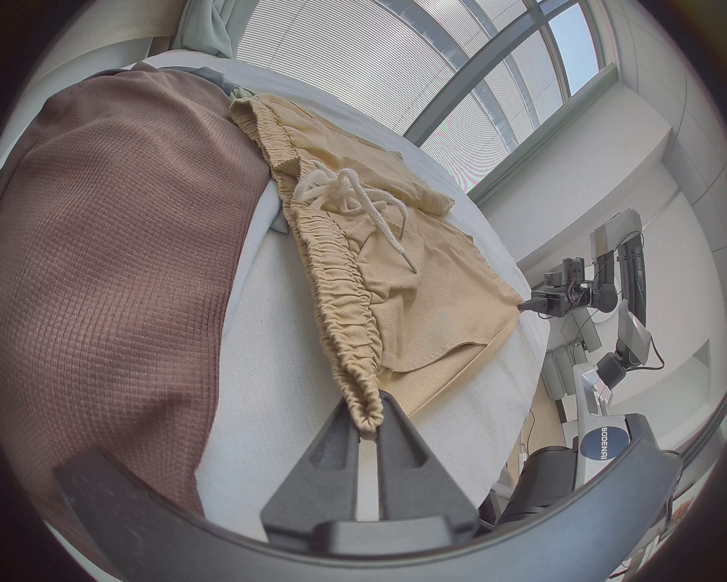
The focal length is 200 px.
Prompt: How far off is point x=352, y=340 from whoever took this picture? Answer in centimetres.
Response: ~8.3 centimetres

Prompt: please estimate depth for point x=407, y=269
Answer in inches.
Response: ~5.7 inches

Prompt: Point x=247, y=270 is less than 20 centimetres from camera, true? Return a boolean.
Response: True

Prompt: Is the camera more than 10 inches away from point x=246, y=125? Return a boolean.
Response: False

